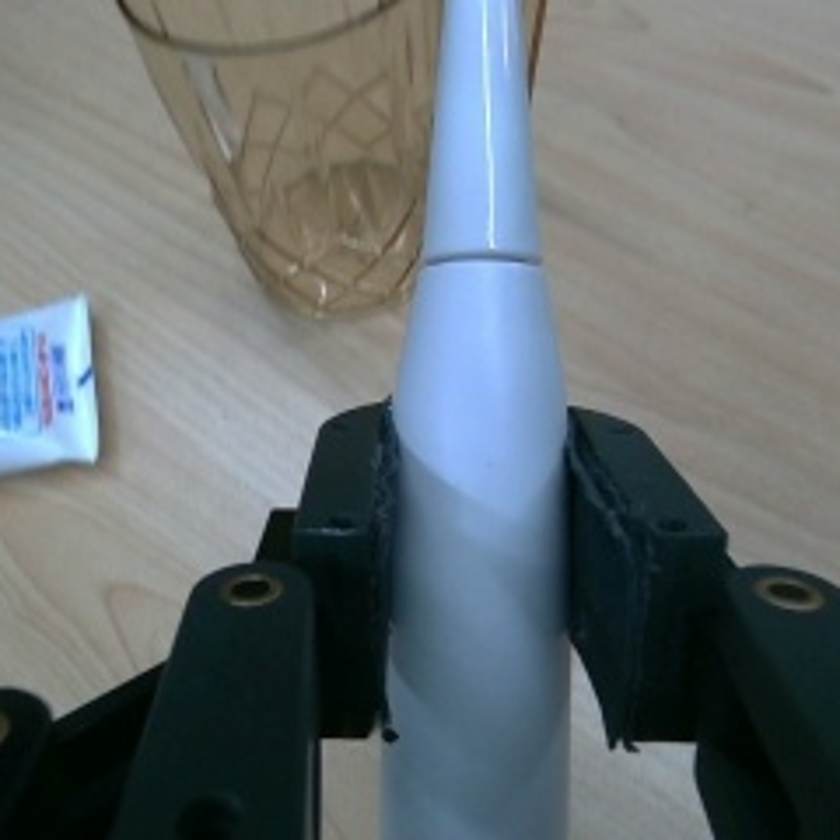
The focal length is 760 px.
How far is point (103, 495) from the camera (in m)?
0.223
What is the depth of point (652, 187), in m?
0.256
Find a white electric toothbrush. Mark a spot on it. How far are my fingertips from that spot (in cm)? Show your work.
Where the fingertips would meet: at (471, 463), depth ≈ 11.2 cm
White electric toothbrush: at (477, 656), depth ≈ 8.9 cm
Ahead = object depth - fingertip depth = 8.9 - 11.2 = -2.3 cm
Right of the fingertips ≈ -0.1 cm
Down from the fingertips ≈ 2.1 cm
Straight-line distance = sqrt(ahead^2 + right^2 + down^2) = sqrt((-2.3)^2 + (-0.1)^2 + 2.1^2) = 3.1 cm
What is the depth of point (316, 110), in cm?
17.0
